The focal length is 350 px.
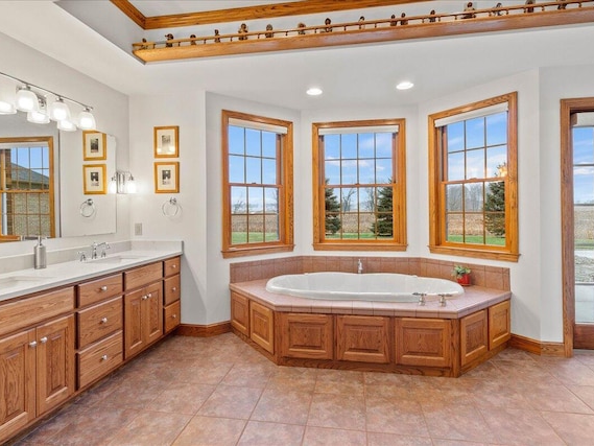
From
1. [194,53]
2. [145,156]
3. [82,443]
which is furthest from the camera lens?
[145,156]

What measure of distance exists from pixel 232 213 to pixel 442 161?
232cm

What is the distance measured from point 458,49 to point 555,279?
2.07 metres

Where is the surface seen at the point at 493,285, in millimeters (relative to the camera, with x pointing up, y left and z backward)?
(-581, -1822, -3213)

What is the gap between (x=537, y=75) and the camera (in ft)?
9.59

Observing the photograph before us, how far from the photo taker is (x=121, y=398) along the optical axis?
234 centimetres

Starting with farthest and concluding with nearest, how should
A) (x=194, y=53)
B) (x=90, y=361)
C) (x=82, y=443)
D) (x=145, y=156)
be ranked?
(x=145, y=156) → (x=194, y=53) → (x=90, y=361) → (x=82, y=443)

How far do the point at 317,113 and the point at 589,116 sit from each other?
2.50 metres

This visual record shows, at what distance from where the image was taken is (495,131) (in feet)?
10.9

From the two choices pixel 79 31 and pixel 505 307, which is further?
pixel 505 307

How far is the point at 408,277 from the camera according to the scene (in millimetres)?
3636

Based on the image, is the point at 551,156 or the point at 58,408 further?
the point at 551,156

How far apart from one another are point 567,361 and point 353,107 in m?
3.08

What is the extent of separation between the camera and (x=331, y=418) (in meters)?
2.11

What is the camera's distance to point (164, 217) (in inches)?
139

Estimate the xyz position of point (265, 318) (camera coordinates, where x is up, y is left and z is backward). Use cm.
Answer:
(-81, 27, -295)

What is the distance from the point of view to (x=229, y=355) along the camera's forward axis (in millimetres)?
3008

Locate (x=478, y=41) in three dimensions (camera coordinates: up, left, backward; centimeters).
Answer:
(131, -131, -250)

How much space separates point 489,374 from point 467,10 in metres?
2.60

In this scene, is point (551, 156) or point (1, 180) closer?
point (1, 180)

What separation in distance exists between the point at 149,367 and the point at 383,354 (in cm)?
185

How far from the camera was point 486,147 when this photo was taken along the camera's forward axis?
11.0 feet

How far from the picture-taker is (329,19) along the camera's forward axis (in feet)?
8.36
